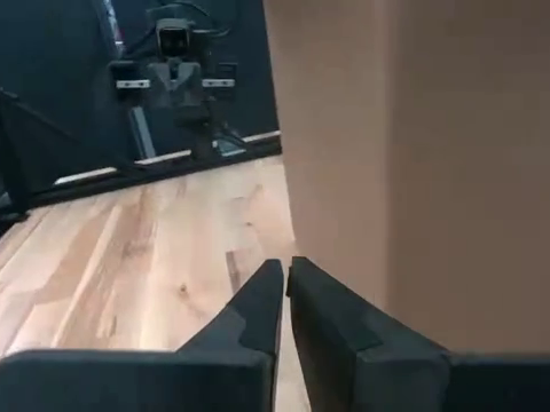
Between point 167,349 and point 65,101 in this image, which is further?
point 65,101

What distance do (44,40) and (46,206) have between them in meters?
0.695

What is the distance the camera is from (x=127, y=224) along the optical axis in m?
0.560

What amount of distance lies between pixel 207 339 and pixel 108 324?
349 millimetres

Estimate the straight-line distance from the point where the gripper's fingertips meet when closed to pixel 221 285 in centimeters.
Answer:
29.5

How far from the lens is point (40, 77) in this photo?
1.121 meters

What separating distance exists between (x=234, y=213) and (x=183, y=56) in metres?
0.243

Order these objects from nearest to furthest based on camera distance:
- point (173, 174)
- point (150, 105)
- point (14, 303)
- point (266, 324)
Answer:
point (266, 324), point (14, 303), point (150, 105), point (173, 174)

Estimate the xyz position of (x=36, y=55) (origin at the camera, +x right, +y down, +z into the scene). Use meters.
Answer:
(-0.735, -0.463, 1.094)

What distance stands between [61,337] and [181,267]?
14.1cm

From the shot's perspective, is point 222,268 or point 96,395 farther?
point 222,268

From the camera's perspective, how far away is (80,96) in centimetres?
118.4

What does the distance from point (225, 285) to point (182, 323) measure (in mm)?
62

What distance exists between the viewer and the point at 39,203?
2.288 ft

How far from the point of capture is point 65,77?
114.8cm

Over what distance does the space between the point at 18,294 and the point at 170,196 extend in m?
0.278

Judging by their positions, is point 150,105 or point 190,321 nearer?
point 190,321

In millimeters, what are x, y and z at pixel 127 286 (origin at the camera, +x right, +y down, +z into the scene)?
(-168, 92, 414)

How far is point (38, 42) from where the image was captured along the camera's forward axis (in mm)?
1085

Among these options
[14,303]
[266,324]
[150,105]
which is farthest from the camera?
[150,105]

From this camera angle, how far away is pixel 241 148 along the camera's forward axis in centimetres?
77.0

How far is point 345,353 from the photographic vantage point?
2.45 inches

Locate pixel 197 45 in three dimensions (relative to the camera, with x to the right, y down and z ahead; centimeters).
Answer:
(-11.5, -23.8, 54.6)

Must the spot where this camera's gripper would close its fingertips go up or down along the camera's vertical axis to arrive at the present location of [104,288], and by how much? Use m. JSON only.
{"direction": "down", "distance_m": 0.076}

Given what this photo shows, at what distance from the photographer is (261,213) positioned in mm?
529

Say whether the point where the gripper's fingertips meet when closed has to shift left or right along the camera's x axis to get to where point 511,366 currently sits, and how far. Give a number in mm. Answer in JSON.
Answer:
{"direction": "right", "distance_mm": 20}

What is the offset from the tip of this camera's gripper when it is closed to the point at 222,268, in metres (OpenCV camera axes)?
(-0.062, 0.051, 0.311)
